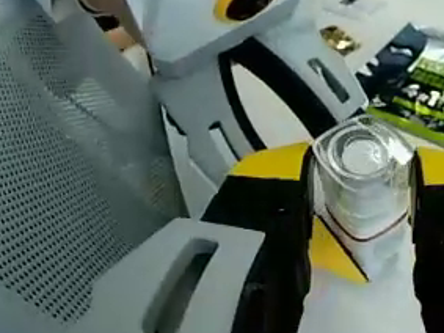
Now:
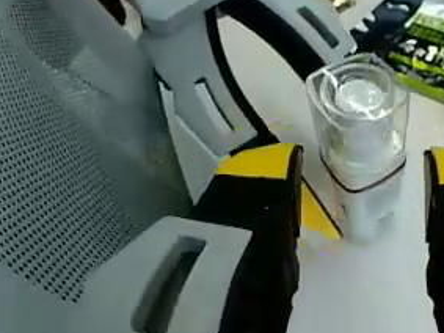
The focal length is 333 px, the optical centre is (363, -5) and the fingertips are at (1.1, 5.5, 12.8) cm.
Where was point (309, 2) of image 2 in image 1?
[321, 54]
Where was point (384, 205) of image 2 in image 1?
[389, 248]
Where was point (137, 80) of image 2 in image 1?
[142, 115]
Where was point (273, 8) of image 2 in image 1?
[284, 59]
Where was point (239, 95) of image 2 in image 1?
[255, 139]
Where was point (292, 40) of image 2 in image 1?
[302, 93]
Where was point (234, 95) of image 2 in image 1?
[250, 139]
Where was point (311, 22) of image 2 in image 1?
[321, 75]
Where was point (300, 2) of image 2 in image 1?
[311, 53]
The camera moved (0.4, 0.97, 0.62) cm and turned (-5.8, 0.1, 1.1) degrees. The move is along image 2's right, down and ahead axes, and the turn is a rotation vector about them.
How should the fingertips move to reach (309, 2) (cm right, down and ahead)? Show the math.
In image 1: (321, 54)
Lens distortion: small
Corrected for the turn = (321, 54) rotated by (5.8, -0.1, -1.1) degrees = (322, 21)
Shift in y = 21 - 2 = 19 px
Pixels from centre = 21 - (-5) = 26 px
Depth = (focal length * move down - pixels from centre * move ahead) / shift = (333 * 0.97 - 26 * 0.62) / 19 = (323.01 - 16.12) / 19 = 306.89 / 19 = 16.2 cm
Right of the camera = (x - centre x) * depth / focal length = (309 - 363) * 16.2 / 333 = -2.6 cm
Down from the camera = (y - centre y) * depth / focal length = (2 - (-5)) * 16.2 / 333 = 0.3 cm
From the fingertips = (right, down, depth) - fingertips = (-2.6, 0.3, 16.2) - (1.1, 5.5, 12.8) = (-3.7, -5.2, 3.4) cm
Between the fingers? no
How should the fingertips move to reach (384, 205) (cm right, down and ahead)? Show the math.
In image 1: (389, 248)
Lens distortion: too large to triangulate
Depth: about 13.2 cm
Right of the camera: about 1.0 cm
Down from the camera: about 9.8 cm
From the fingertips = (right, down, depth) - fingertips = (1.0, 9.8, 13.2) - (1.1, 5.5, 12.8) = (-0.1, 4.3, 0.4) cm
Between the fingers? no
